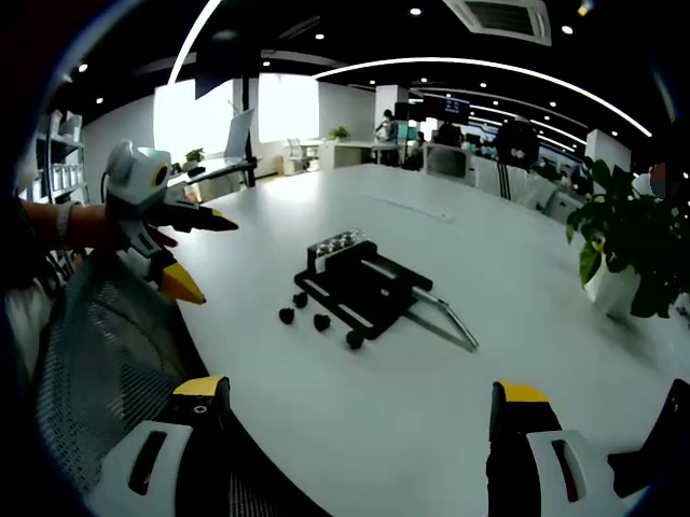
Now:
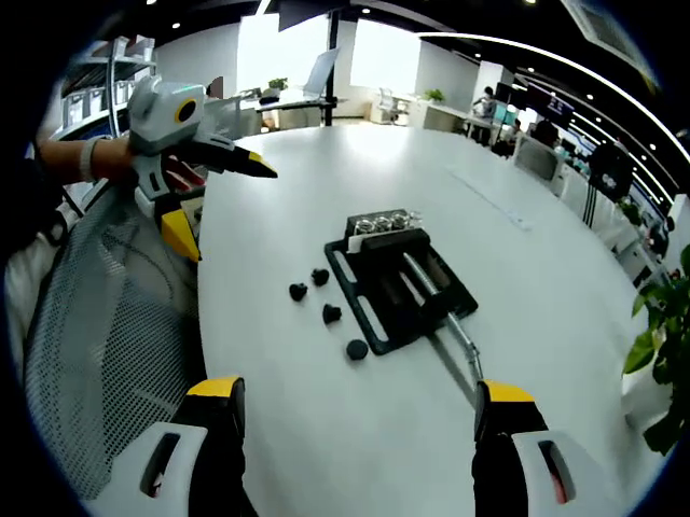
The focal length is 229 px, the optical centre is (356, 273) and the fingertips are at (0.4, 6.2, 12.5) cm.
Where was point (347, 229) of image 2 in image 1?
[309, 258]
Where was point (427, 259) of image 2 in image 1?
[381, 260]
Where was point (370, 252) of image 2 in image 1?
[334, 266]
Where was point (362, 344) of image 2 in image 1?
[356, 334]
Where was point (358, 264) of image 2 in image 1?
[327, 281]
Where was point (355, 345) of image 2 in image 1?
[351, 336]
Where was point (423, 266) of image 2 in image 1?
[380, 265]
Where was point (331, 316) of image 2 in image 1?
[322, 324]
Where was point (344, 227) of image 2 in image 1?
[305, 258]
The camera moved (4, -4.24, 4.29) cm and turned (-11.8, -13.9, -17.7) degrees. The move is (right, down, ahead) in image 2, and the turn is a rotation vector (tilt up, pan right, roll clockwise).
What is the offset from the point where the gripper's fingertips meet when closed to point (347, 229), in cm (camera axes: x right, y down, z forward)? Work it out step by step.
In image 1: (309, 258)
Lens distortion: small
With the camera's turn undone = (309, 258) rotated by (11.8, 13.9, 17.7) degrees = (378, 205)
Parallax in x = 378 - 347 = 31 px
Pixels from centre = 378 - 356 = 22 px
Depth = (focal length * move right - pixels from centre * move ahead) / parallax = (229 * 4 - 22 * 4.29) / 31 = (916 - 94.38) / 31 = 821.62 / 31 = 26.5 cm
Right of the camera = (x - centre x) * depth / focal length = (347 - 356) * 26.5 / 229 = -1.0 cm
Down from the camera = (y - centre y) * depth / focal length = (229 - 273) * 26.5 / 229 = -5.1 cm
From the fingertips = (right, down, depth) - fingertips = (-1.0, -5.1, 26.5) - (0.4, 6.2, 12.5) = (-1.4, -11.3, 14.0) cm
Is that point where the fingertips would close? no
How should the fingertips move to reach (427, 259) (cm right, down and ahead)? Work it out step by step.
In image 1: (381, 260)
Lens distortion: small
With the camera's turn undone = (381, 260) rotated by (11.8, 13.9, 17.7) degrees = (452, 228)
Parallax in y = 228 - 259 = -31 px
Pixels from centre = 228 - 273 = -45 px
Depth = (focal length * move down - pixels from centre * move ahead) / parallax = (229 * (-4.24) - (-45) * 4.29) / (-31) = (-970.96 - (-193.05)) / (-31) = -777.91 / (-31) = 25.1 cm
Right of the camera ≈ 8.1 cm
Down from the camera ≈ -1.6 cm
From the fingertips = (right, down, depth) - fingertips = (8.1, -1.6, 25.1) - (0.4, 6.2, 12.5) = (7.7, -7.8, 12.6) cm
Is that point where the fingertips would close? no
